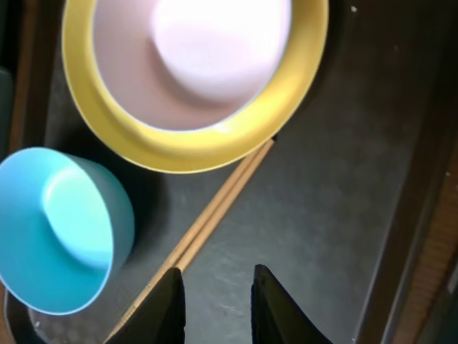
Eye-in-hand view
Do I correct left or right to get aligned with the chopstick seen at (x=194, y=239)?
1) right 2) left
2) left
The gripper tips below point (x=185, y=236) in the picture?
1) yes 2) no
1) yes
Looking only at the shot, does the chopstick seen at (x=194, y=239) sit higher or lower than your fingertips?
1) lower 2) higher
2) higher
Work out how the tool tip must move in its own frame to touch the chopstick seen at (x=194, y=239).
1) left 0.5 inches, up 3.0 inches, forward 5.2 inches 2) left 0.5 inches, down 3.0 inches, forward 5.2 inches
2) left 0.5 inches, down 3.0 inches, forward 5.2 inches
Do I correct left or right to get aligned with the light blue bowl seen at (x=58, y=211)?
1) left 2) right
1) left
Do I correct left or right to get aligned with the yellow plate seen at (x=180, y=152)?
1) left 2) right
1) left
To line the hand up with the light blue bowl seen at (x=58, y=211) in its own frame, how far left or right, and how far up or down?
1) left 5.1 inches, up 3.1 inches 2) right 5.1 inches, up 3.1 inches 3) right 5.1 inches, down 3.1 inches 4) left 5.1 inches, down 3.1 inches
4) left 5.1 inches, down 3.1 inches
